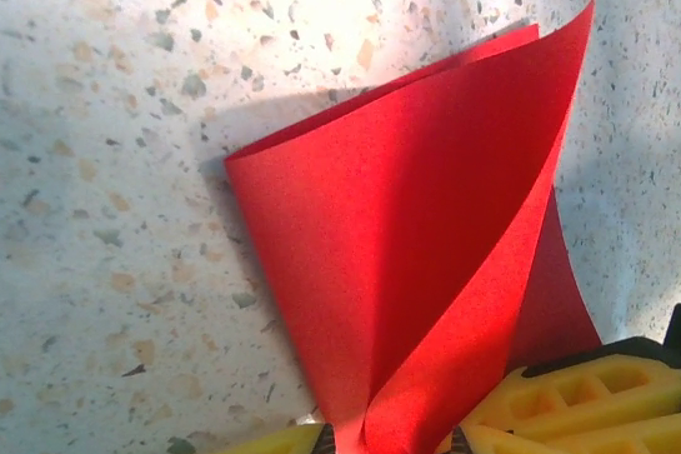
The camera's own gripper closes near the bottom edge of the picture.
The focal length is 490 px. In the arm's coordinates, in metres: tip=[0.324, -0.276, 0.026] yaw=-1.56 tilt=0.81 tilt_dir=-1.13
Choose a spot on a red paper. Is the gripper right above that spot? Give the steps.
Red paper: pixel (401, 214)
Where the gripper would land: (353, 426)
Offset right in the image: about 0.009 m
Offset up in the image: about 0.044 m
Image right, in the arm's axes = (cos(yaw), sin(yaw)) = (cos(-1.56), sin(-1.56)) = (0.011, -1.000)
Image up, in the arm's axes = (-sin(yaw), cos(yaw)) = (1.000, 0.011)
Move = offset right * image right + offset up * image up = 0.009 * (0.011, -1.000) + 0.044 * (1.000, 0.011) = (0.044, -0.009) m
Target = tip + move = (0.324, -0.276) + (0.044, -0.009) = (0.368, -0.285) m
Length of the move = sqrt(0.044^2 + (-0.009)^2) = 0.045 m
Lined up (within 0.02 m)? 0.045 >= 0.02, so no
